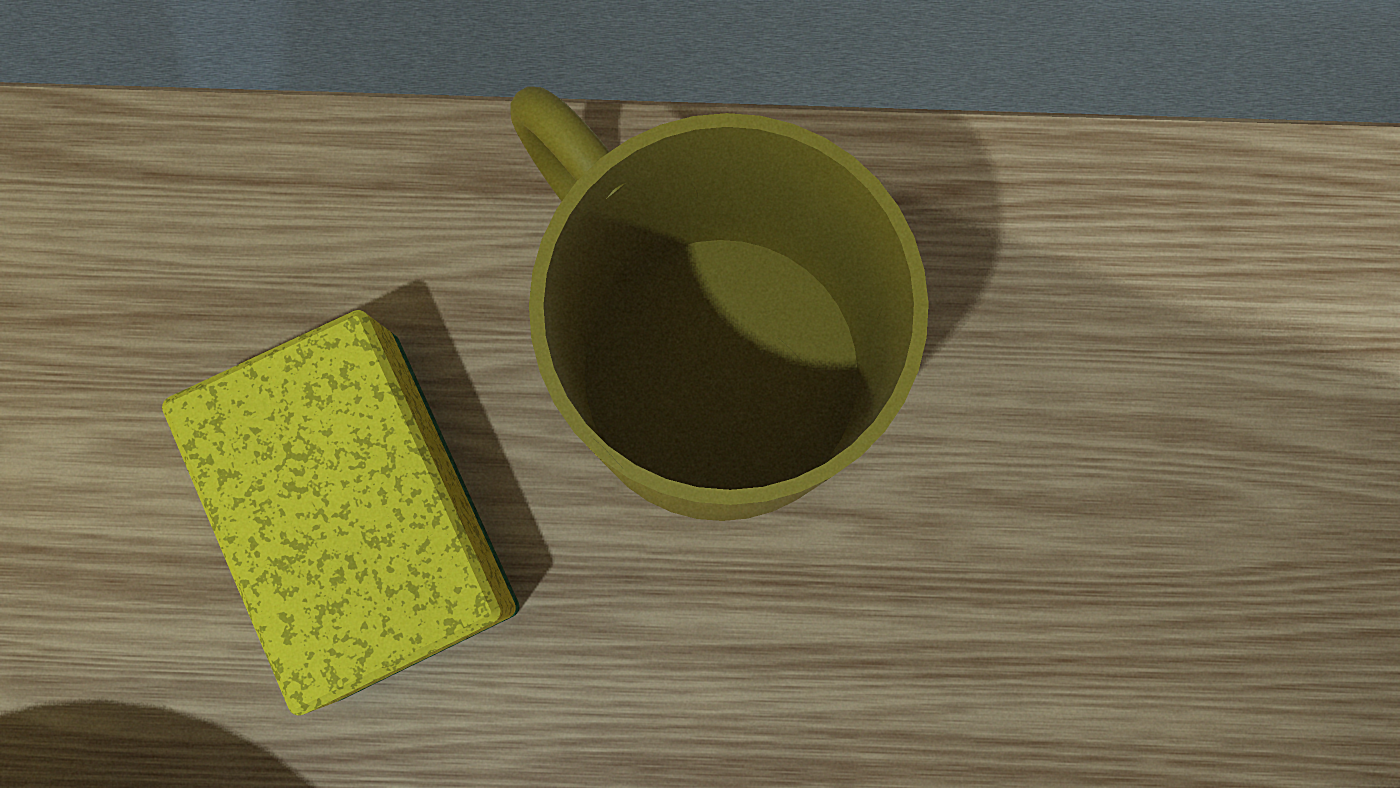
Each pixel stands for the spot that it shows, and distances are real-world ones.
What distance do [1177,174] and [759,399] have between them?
139 millimetres

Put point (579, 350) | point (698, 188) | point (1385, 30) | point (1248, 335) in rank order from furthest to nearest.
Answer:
point (1385, 30) > point (1248, 335) > point (579, 350) > point (698, 188)

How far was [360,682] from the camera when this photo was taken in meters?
0.291

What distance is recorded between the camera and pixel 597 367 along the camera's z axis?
33.2cm

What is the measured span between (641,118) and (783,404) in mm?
94

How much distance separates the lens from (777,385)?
0.331 meters

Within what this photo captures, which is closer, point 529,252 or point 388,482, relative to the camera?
point 388,482

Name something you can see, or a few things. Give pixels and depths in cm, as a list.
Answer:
- sponge [339, 510]: 29.6 cm

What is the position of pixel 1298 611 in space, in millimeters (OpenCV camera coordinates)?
(164, 60, 326)

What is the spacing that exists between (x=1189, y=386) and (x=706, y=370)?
0.447ft

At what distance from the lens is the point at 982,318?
33.8 cm

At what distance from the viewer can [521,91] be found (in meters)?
0.275

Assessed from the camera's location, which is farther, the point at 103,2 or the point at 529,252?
the point at 103,2

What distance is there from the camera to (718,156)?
0.877 ft

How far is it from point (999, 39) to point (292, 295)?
2.639 ft

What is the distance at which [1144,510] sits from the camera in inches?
13.00

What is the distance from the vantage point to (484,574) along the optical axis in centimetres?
29.5

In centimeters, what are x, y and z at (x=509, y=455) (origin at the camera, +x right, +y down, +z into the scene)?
(-5.3, 1.7, 33.2)
